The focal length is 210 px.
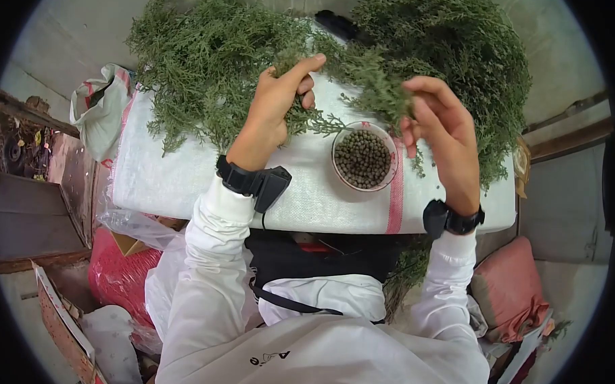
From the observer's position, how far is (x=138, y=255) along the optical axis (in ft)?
2.63

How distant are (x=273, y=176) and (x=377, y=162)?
0.578 feet

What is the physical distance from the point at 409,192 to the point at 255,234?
430mm

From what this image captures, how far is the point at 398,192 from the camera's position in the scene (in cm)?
36.9

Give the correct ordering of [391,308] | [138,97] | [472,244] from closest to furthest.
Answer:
[472,244]
[138,97]
[391,308]

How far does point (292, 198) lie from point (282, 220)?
0.137 feet

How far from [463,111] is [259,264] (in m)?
0.59

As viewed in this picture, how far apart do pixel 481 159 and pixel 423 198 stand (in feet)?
0.61

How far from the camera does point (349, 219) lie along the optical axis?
36.0 cm

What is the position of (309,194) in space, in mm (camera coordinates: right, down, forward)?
(3, 4, 352)

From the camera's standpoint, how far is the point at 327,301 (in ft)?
1.42

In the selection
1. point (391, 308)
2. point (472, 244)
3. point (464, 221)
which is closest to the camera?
point (464, 221)

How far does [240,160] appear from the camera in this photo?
0.825 ft

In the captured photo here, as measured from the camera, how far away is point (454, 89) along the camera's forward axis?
0.927 ft

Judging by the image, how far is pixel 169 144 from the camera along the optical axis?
32.8 centimetres

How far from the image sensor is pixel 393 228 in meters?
0.37

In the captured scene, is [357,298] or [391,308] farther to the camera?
[391,308]

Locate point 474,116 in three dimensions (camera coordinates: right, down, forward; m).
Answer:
(0.322, -0.140, 0.281)

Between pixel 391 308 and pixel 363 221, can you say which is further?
pixel 391 308

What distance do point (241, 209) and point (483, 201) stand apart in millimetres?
563

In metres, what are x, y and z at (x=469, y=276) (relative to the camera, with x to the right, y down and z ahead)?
(0.304, 0.161, 0.277)

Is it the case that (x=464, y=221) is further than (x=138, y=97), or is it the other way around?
(x=138, y=97)

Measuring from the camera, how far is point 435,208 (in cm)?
23.3
